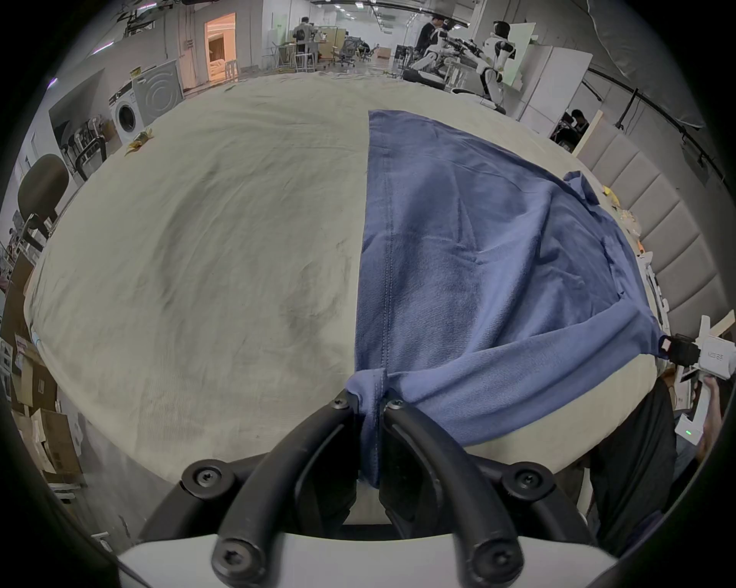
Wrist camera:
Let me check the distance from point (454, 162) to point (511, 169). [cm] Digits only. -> 12.1
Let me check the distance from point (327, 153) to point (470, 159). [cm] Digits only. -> 18.6
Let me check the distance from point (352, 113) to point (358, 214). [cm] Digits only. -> 25.7
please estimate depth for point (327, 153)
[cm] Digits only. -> 20.2
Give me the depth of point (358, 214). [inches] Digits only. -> 6.6
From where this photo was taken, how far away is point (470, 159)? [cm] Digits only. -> 23.6
